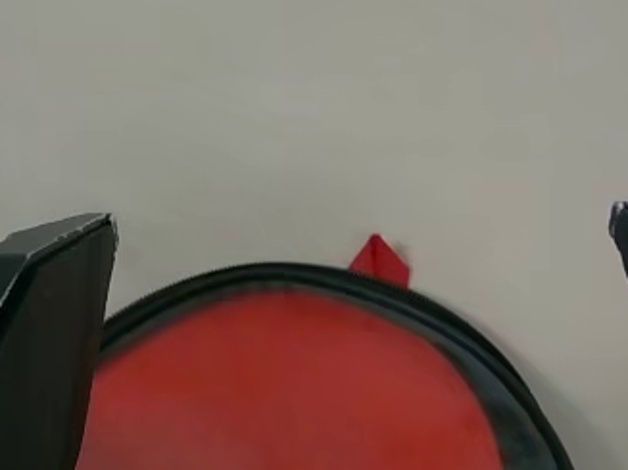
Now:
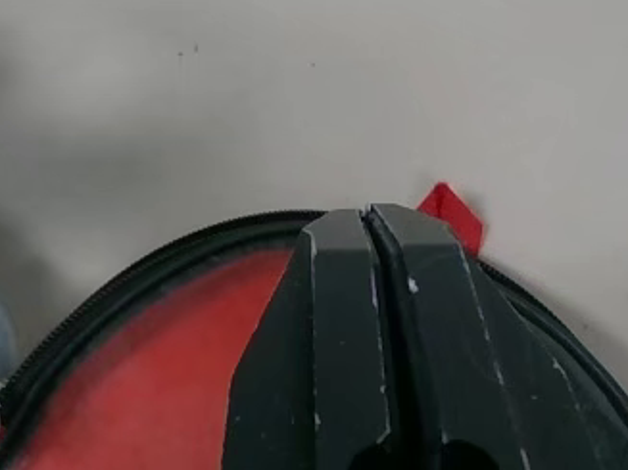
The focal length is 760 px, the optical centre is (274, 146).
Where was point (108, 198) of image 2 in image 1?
hidden
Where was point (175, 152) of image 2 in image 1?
hidden
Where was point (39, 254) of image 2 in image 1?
out of view
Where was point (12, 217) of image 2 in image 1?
out of view
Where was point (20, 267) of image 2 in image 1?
out of view
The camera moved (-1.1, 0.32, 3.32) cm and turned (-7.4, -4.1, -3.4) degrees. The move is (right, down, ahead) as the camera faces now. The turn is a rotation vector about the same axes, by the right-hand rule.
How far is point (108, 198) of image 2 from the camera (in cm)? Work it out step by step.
Same point in image 1: hidden, so can't triangulate
Depth by eye ≈ 27.2 cm
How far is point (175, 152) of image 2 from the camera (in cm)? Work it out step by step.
Same point in image 1: hidden, so can't triangulate
Depth by eye ≈ 27.8 cm
